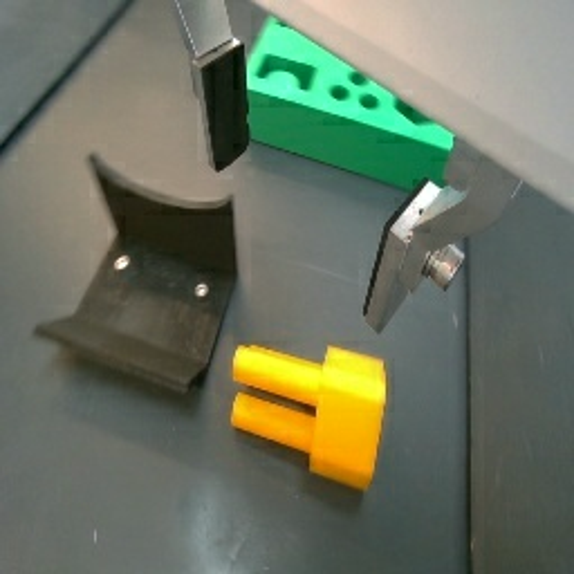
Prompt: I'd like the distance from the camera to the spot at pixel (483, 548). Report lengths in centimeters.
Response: The camera is 22.5 cm from the spot at pixel (483, 548).

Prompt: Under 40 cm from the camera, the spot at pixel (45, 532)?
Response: Yes.

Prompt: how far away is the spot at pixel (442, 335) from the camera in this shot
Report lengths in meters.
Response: Around 0.306 m.

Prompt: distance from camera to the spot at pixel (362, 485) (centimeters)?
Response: Approximately 22.7 cm.

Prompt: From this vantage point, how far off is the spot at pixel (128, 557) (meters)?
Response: It's roughly 0.225 m from the lens.

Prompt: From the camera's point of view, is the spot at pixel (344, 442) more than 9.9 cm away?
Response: Yes.

